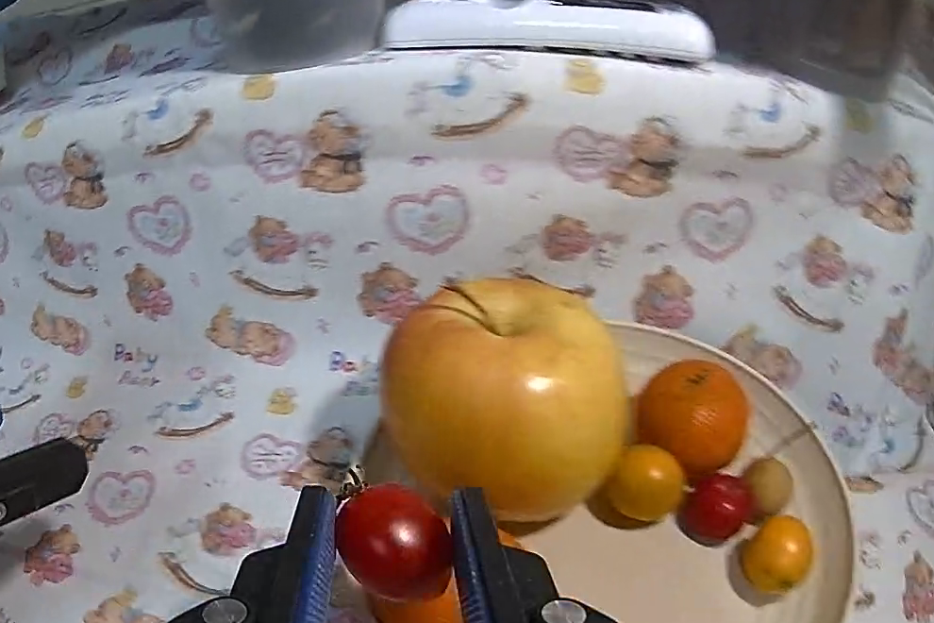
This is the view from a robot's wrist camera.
Is the bear-print cloth located at 175,260 closer to the image's right edge than to its left edge?

no

If this picture were projected onto a translucent screen, which side would the plate located at 667,588 be on for someone watching from behind it: right or left?

left

